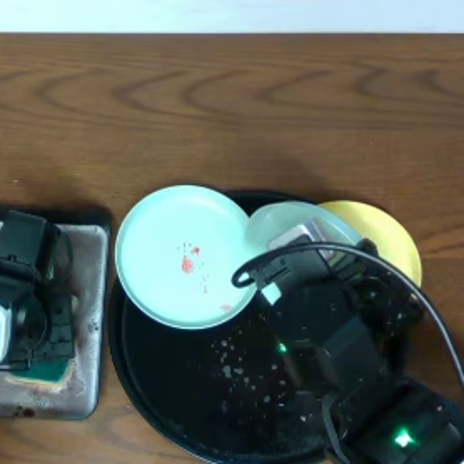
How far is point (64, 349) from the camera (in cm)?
81.0
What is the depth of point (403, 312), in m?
0.630
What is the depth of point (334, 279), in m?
0.652
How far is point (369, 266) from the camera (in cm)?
62.2
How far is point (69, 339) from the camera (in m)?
0.811
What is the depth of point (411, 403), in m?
0.540
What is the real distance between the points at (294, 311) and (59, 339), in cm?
32.8
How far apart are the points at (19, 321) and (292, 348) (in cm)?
23.6
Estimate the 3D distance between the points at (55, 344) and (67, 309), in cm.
3.9
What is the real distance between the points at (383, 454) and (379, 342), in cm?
12.8
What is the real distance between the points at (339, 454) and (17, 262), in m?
0.330
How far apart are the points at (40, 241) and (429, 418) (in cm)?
38.1
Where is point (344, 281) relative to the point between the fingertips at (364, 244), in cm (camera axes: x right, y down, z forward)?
-4.1, 3.7, -8.1
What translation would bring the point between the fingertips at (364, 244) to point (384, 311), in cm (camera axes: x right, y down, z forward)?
-0.8, 6.2, -8.3
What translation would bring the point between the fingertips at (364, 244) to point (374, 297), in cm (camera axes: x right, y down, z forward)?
-1.9, 5.1, -9.0
